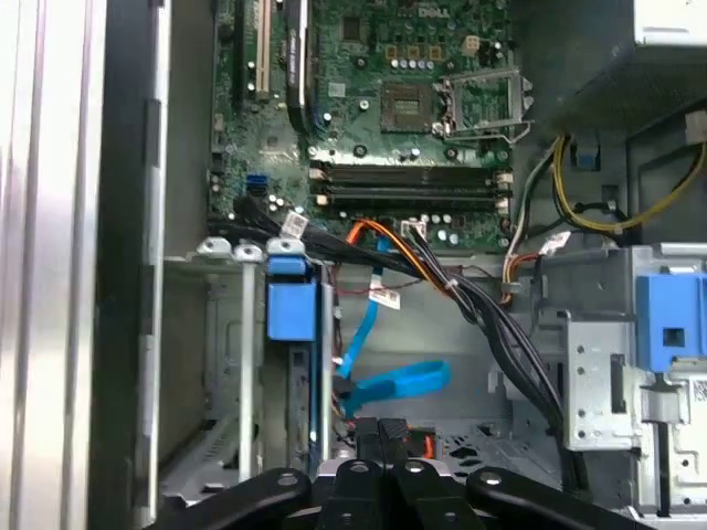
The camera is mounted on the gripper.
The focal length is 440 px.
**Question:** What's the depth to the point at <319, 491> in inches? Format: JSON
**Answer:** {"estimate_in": 4.4}

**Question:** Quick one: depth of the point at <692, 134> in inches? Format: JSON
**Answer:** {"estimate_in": 11.5}

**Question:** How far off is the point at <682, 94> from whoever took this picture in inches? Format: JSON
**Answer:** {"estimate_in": 10.8}

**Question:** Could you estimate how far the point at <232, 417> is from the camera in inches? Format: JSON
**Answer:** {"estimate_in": 13.7}

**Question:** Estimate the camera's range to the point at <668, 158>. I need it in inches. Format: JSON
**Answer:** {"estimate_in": 12.9}

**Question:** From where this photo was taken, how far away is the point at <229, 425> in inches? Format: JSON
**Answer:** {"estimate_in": 12.8}

